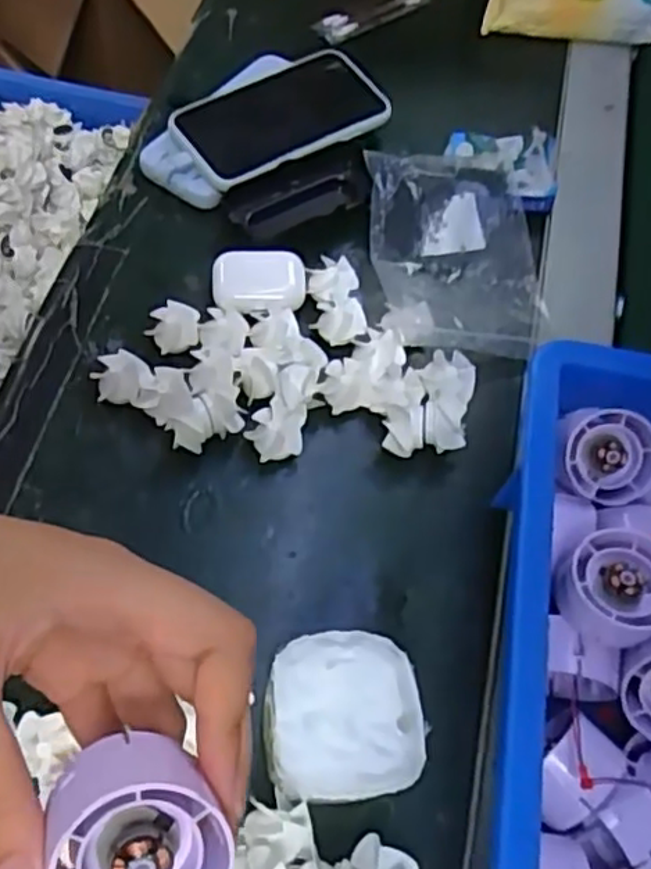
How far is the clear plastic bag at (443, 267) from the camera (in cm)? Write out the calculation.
Edge pixels: (451, 160), (452, 349)
Actual size across the line of sight ≈ 12.1 cm
Size in the image = sqrt((452 - 451)^2 + (349 - 160)^2) = 189 px
Focal length ≈ 780 px
Depth = focal length * actual size / size in the image = 780 * 12.1 / 189 = 49.9 cm
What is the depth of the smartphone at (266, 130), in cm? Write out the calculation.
Edge pixels: (193, 157), (373, 81)
Actual size across the line of sight ≈ 14.1 cm
Size in the image = sqrt((373 - 193)^2 + (157 - 81)^2) = 195 px
Depth = focal length * actual size / size in the image = 780 * 14.1 / 195 = 56.4 cm
